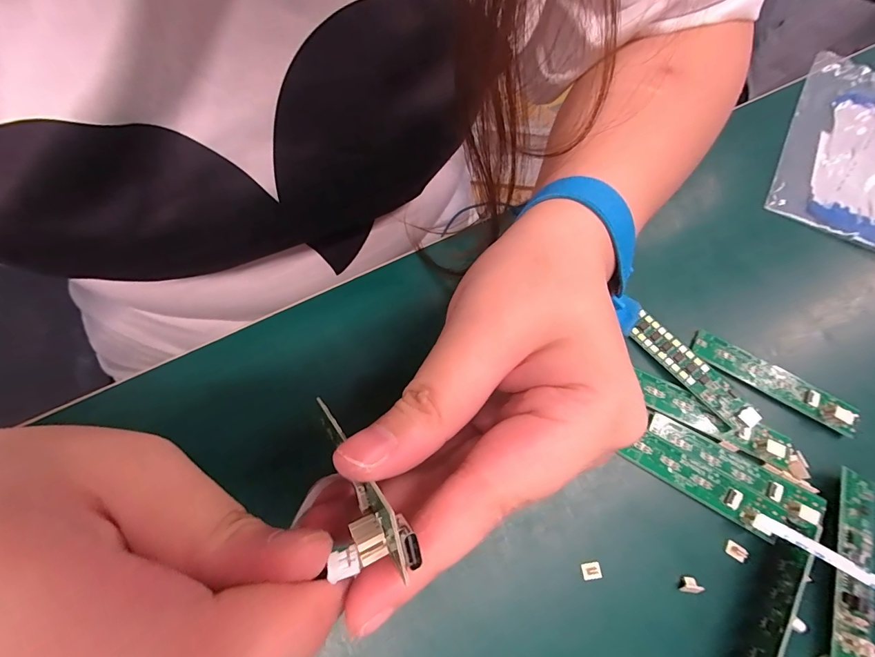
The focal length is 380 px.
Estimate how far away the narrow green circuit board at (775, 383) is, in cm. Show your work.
Edge pixels: (693, 338), (856, 426)
True size: about 9.6 cm
Size in the image = sqrt((856 - 693)^2 + (426 - 338)^2) = 185 px
Distance from the camera = focal length * true size / size in the image = 380 * 9.6 / 185 = 19.7 cm
